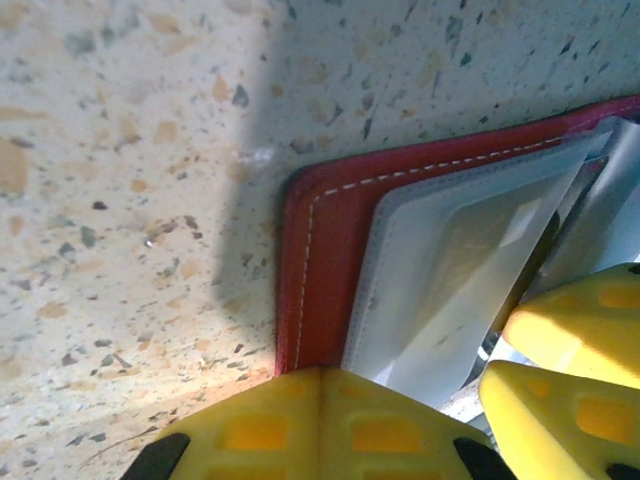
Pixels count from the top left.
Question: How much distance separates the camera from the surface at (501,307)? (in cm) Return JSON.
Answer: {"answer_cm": 12.0}

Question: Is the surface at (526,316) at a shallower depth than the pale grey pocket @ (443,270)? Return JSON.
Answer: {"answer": false}

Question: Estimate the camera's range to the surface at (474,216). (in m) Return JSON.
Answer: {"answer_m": 0.080}

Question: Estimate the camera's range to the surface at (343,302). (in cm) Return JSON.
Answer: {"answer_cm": 7.8}

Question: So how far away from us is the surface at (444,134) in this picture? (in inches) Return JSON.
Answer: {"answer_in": 2.8}

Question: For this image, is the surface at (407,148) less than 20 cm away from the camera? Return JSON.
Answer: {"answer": true}

